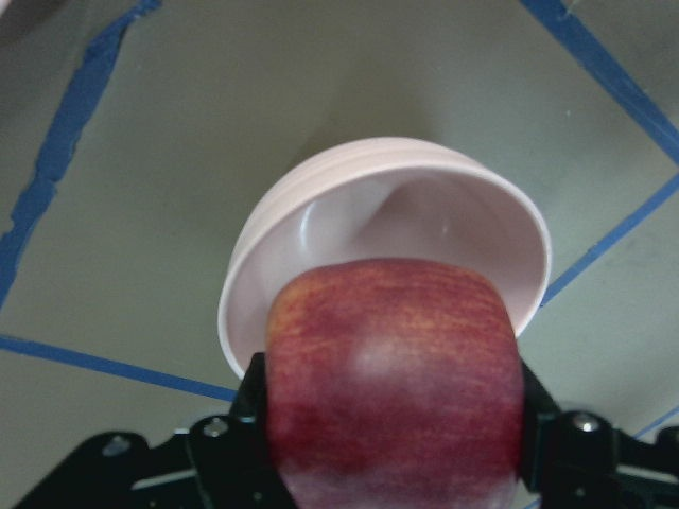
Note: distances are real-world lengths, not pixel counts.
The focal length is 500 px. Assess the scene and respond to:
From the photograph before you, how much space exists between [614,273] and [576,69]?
13.2cm

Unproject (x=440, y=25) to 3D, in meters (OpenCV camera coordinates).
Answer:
(0.032, -0.078, 0.171)

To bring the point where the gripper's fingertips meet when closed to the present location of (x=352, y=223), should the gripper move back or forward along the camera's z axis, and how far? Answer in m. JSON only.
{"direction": "forward", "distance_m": 0.057}

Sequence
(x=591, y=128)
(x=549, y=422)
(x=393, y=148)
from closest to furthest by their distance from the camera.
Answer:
(x=549, y=422) < (x=393, y=148) < (x=591, y=128)

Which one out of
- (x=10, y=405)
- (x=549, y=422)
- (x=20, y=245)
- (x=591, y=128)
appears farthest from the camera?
(x=10, y=405)

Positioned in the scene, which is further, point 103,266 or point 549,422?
point 103,266

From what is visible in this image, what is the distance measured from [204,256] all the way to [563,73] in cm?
16.2

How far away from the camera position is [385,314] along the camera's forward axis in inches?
4.99

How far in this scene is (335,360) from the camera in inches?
4.84

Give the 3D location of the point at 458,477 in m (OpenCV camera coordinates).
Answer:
(0.027, 0.055, 0.121)

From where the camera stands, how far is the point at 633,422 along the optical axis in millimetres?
404

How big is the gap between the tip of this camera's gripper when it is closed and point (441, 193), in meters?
0.086

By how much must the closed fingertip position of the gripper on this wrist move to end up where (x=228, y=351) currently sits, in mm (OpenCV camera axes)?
(-51, -6, 6)

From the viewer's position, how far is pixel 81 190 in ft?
0.594

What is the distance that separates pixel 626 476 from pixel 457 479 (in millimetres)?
40

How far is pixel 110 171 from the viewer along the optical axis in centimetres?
17.9

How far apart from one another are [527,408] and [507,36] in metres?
0.130

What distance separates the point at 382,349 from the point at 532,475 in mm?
46

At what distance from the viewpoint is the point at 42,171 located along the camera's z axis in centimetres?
17.4

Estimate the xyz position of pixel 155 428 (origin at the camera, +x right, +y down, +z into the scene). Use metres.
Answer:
(-0.108, 0.099, 0.279)

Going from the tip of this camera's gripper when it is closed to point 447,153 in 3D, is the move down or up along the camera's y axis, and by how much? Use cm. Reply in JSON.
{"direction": "up", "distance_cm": 7.3}

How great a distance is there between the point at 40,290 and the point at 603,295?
28.7cm

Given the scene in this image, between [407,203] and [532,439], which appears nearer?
[532,439]

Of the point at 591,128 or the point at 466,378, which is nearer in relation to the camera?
the point at 466,378

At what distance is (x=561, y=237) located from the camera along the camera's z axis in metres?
0.249

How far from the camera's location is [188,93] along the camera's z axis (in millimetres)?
168

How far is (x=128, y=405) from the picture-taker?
26.1 centimetres
